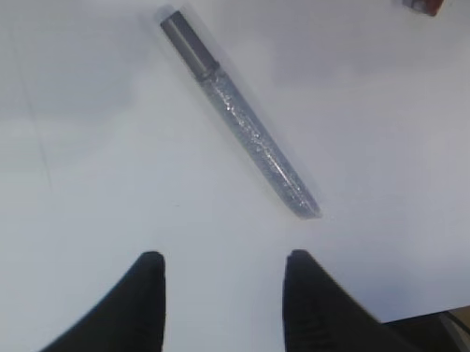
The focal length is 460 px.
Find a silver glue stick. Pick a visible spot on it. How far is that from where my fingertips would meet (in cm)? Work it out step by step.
Where the fingertips would meet: at (225, 283), depth ≈ 12.0 cm
Silver glue stick: at (240, 127), depth ≈ 23.2 cm
Ahead = object depth - fingertip depth = 23.2 - 12.0 = 11.2 cm
Right of the fingertips ≈ 1.0 cm
Down from the fingertips ≈ -4.9 cm
Total distance = sqrt(ahead^2 + right^2 + down^2) = sqrt(11.2^2 + 1.0^2 + (-4.9)^2) = 12.3 cm
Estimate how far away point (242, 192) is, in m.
0.251
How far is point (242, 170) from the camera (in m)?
0.248
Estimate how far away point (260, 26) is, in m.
0.230
